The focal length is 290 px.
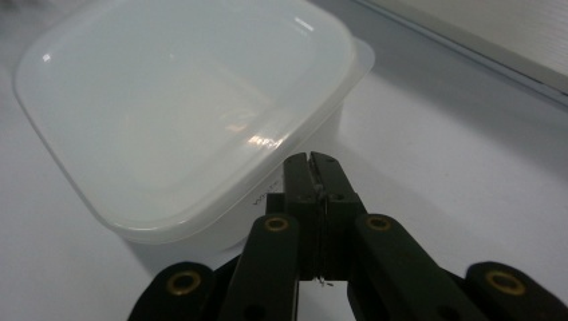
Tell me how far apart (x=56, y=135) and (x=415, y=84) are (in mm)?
220

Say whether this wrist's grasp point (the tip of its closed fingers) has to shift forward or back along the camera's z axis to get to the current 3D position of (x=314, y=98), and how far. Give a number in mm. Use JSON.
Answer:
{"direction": "forward", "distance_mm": 59}

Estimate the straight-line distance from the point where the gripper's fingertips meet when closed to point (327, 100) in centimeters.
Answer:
7.3

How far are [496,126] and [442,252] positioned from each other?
7.8 centimetres

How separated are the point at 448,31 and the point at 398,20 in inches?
1.31

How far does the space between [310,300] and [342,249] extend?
0.215 feet

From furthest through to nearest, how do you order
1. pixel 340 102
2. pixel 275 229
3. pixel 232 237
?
pixel 340 102 → pixel 232 237 → pixel 275 229

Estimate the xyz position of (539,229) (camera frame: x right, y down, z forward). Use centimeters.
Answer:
(11.8, 3.2, 13.3)

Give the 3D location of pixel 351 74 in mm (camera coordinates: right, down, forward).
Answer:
(42, -53, 179)

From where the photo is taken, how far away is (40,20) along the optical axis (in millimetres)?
235

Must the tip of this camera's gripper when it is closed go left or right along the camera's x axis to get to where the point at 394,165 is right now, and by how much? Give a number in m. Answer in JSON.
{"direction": "right", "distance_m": 0.050}

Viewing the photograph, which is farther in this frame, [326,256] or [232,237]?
[232,237]

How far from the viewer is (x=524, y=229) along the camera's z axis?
0.439 feet

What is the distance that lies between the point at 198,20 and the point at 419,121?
169 millimetres

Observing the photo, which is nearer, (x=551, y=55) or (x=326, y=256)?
(x=326, y=256)

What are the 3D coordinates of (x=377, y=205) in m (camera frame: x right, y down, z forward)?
(0.047, 0.023, 0.146)

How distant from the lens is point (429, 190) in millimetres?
146

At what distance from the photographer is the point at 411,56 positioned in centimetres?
18.3

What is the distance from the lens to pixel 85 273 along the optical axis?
0.15 metres

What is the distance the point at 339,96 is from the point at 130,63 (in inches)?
5.74

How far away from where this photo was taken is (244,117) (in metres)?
0.17

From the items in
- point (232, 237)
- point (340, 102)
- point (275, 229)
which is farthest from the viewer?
point (340, 102)

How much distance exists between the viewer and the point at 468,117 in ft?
0.53

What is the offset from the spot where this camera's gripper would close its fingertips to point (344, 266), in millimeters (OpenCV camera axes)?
(8, 22, -35)

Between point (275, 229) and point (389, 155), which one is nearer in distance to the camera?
point (275, 229)

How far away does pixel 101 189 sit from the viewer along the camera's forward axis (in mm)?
160

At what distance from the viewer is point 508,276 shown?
0.184 ft
